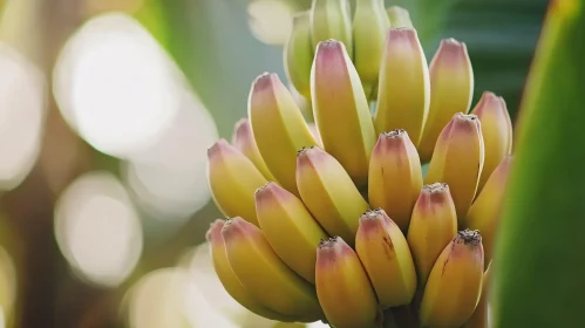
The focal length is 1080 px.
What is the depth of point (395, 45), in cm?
59.3
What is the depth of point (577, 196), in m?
0.39
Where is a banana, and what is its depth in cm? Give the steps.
Pixel: (341, 109)
Endpoints: (325, 41), (360, 185)
Size in the image = sqrt((360 - 325)^2 + (185 - 41)^2) = 148 px
True size ≈ 8.0 cm
Distance from the camera = focal length * true size / size in the image = 1080 * 8.0 / 148 = 58.4 cm
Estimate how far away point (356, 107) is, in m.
0.58
